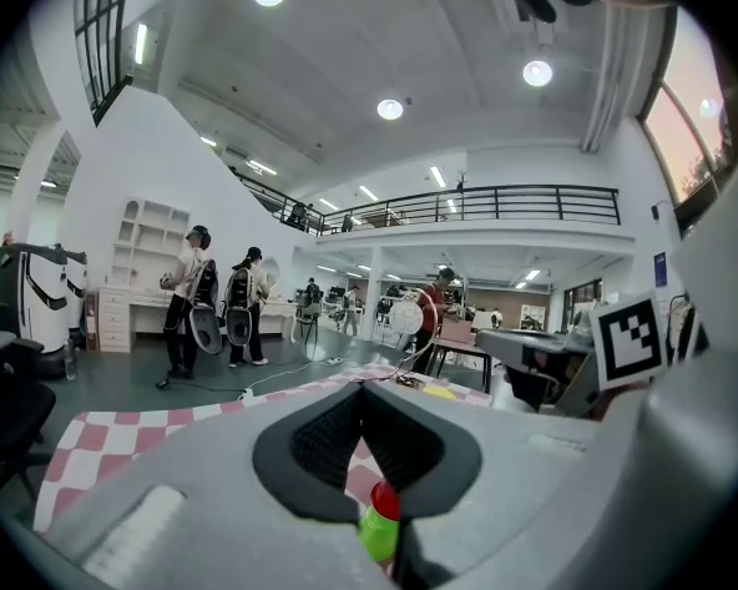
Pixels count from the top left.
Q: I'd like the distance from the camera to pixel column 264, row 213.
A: about 3.04 metres
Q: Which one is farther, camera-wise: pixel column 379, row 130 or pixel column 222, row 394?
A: pixel column 379, row 130
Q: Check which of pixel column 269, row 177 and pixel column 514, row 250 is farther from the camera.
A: pixel column 269, row 177
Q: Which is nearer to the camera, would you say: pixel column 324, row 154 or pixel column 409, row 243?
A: pixel column 409, row 243
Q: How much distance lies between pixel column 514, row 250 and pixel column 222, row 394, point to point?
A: about 4.99 metres
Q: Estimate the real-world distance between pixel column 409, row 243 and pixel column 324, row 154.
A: about 4.80 metres
